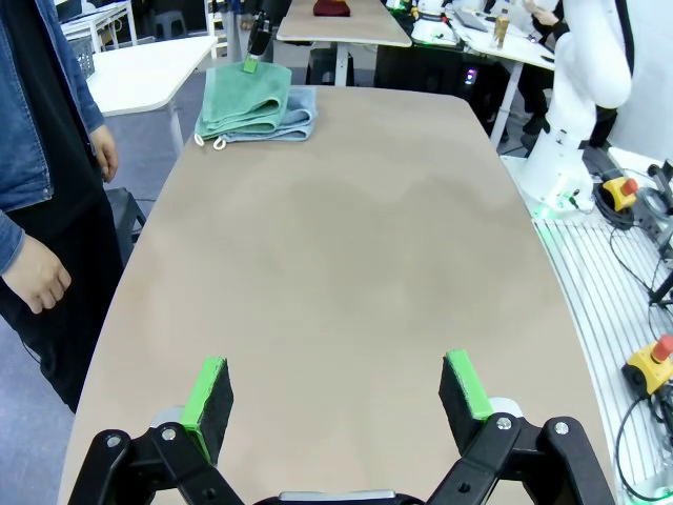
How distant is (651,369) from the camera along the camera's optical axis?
0.465 m

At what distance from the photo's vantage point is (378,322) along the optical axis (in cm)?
42.9

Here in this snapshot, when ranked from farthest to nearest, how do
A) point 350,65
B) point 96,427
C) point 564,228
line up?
point 350,65, point 564,228, point 96,427

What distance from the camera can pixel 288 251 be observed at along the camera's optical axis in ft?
1.616

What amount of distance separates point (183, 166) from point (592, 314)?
0.804 meters

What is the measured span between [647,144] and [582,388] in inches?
118.63

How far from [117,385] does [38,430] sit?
124.3 cm

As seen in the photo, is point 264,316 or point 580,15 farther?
point 580,15

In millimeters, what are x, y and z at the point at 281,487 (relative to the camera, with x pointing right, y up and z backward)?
(-49, -208, -303)

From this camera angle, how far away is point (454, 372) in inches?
4.66

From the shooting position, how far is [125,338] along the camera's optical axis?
1.296 ft

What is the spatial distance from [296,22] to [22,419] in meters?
2.173

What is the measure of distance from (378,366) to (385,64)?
1.775m

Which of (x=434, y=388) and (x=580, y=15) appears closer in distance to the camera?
(x=434, y=388)

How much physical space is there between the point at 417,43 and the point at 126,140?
1998 millimetres

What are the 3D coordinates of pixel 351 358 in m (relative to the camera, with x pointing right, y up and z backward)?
(0.018, -0.105, -0.397)

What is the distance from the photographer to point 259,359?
0.391m

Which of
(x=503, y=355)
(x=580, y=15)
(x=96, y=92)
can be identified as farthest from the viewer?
(x=96, y=92)

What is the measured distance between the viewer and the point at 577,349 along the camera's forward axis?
16.04 inches

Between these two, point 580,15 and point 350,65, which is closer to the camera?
point 580,15

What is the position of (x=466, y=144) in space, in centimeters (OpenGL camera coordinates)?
(25.8, 22.5, -69.6)

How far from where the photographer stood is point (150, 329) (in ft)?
1.329

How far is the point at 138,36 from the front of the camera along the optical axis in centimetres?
368.2
